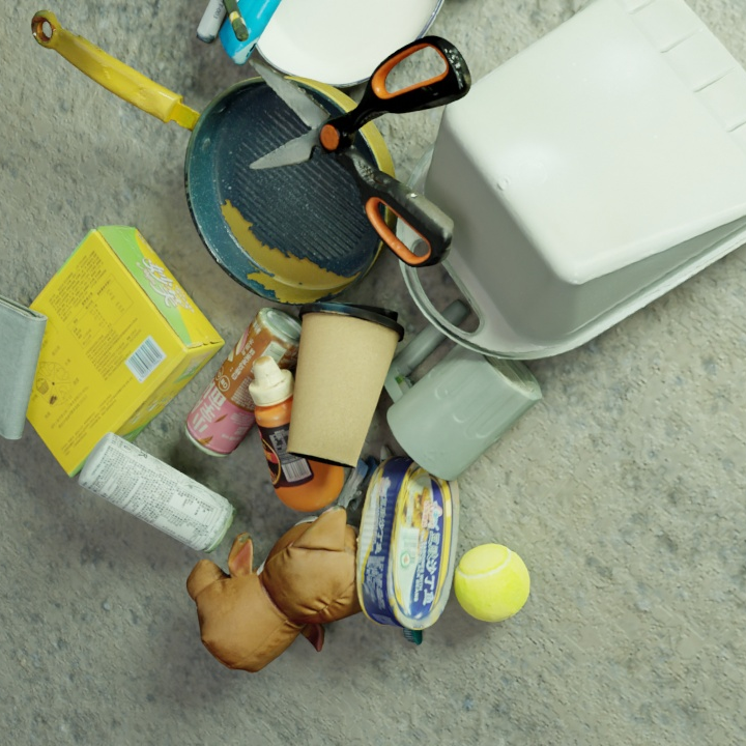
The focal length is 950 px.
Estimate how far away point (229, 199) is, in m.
0.780
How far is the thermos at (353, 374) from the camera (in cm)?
80.9
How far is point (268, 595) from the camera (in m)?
0.814
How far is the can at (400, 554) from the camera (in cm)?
81.7
